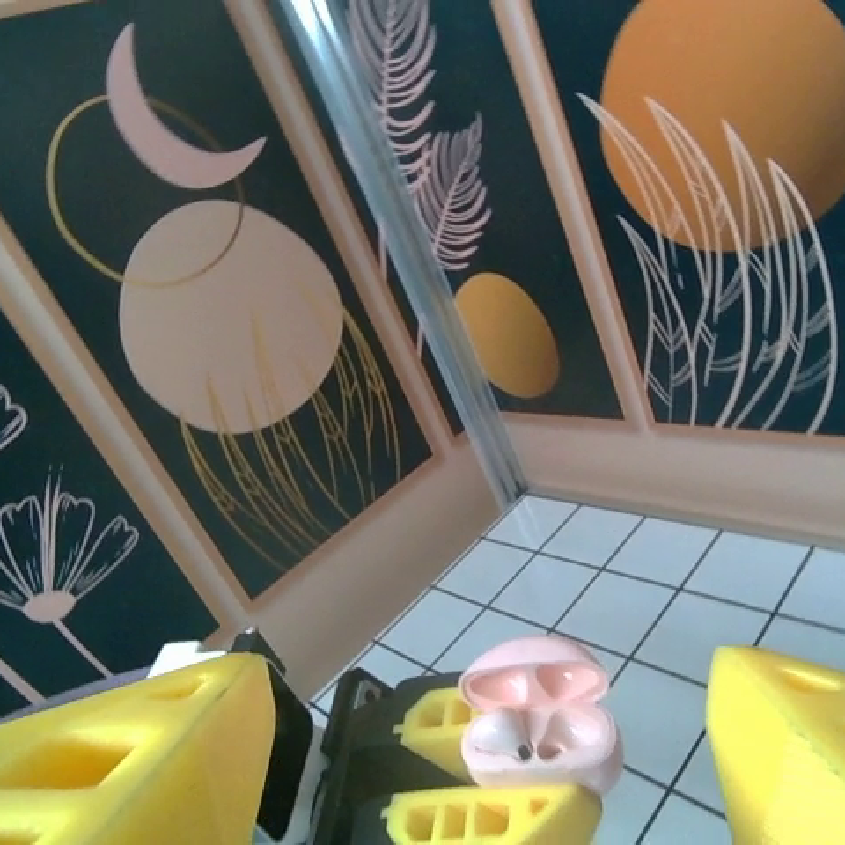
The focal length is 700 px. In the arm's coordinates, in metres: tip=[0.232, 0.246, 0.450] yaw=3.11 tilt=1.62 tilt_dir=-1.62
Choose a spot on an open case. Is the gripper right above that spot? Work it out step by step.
Open case: at (539, 713)
Going straight down, the gripper lands: below the image
Offset right in the image ~ -0.020 m
Offset up in the image ~ 0.089 m
Image right, in the arm's axes = (cos(yaw), sin(yaw)) = (cos(3.11), sin(3.11)) = (-1.000, 0.032)
Image up, in the arm's axes = (-sin(yaw), cos(yaw)) = (-0.032, -1.000)
Move = offset right * image right + offset up * image up = -0.020 * (-1.000, 0.032) + 0.089 * (-0.032, -1.000) = (0.017, -0.090) m
Goal = tip + move = (0.232, 0.246) + (0.017, -0.090) = (0.249, 0.156) m
Distance to move = sqrt(0.017**2 + (-0.090)**2) = 0.092 m
Lined up (within 0.02 m)? 0.092 >= 0.02, so no
